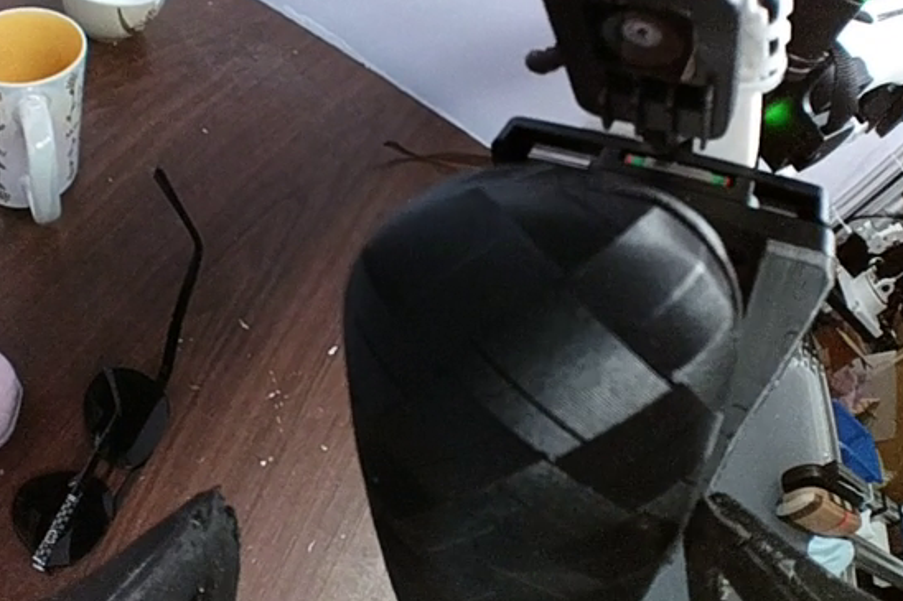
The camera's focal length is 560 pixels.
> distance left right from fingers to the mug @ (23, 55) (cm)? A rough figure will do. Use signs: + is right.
-31
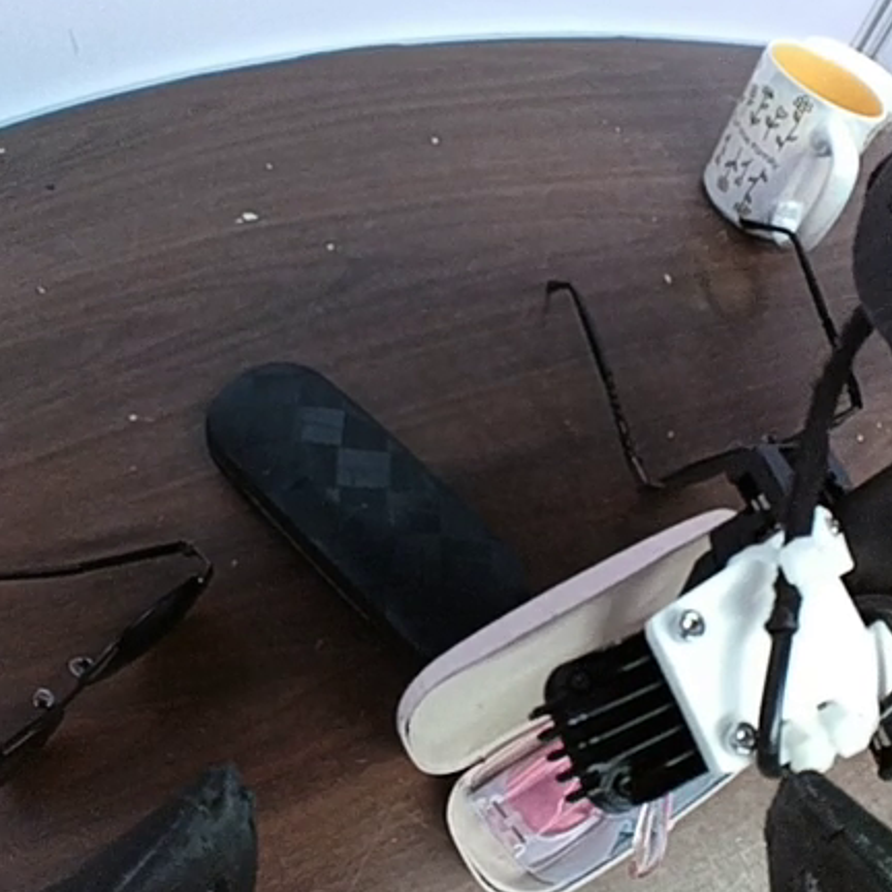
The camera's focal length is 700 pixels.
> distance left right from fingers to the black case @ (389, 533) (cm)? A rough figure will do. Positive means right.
-5
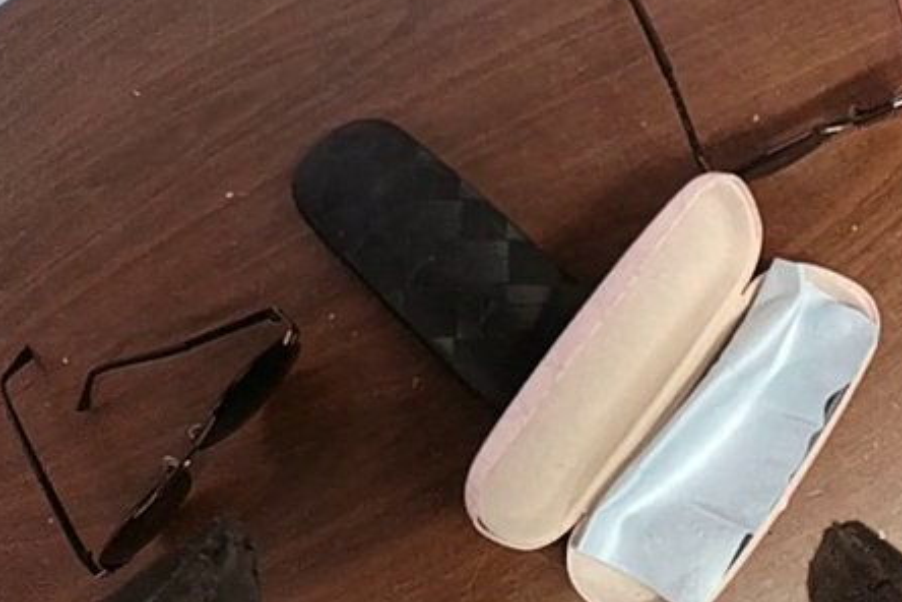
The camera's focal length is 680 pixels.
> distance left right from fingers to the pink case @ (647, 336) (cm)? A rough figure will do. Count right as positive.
4
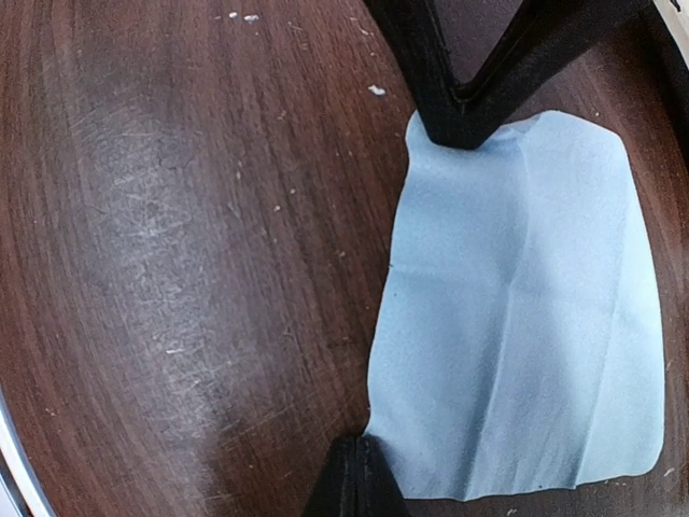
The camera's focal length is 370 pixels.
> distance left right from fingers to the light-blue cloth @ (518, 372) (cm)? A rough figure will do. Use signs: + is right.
5
